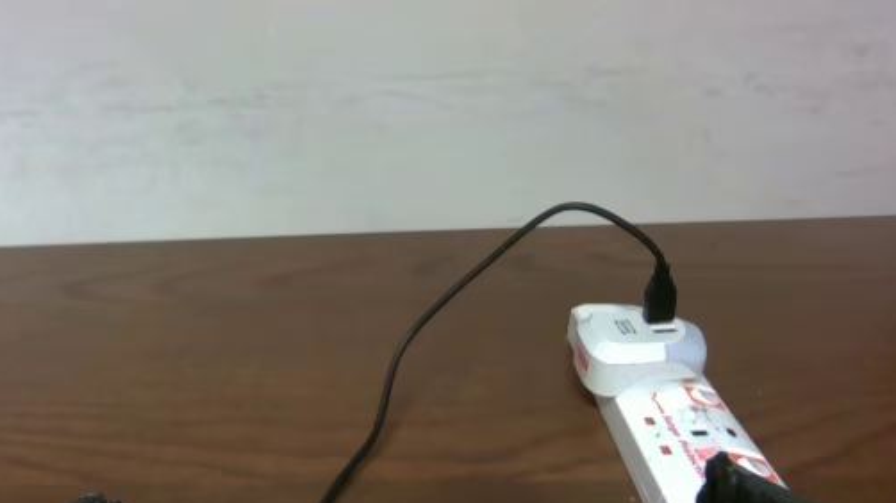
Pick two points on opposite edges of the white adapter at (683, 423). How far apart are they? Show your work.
Physical size ≈ 6.7 cm
Opposite edges: (621, 454), (724, 404)
Size in the image = sqrt((724 - 621)^2 + (454 - 404)^2) = 114 px
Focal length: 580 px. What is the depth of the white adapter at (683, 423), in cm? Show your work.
Depth = focal length * physical size / size in the image = 580 * 6.7 / 114 = 34.1 cm
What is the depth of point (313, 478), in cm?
32.6
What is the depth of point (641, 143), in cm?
57.1
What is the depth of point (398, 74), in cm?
54.4
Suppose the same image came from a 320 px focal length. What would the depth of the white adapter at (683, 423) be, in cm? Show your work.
Depth = focal length * physical size / size in the image = 320 * 6.7 / 114 = 18.8 cm
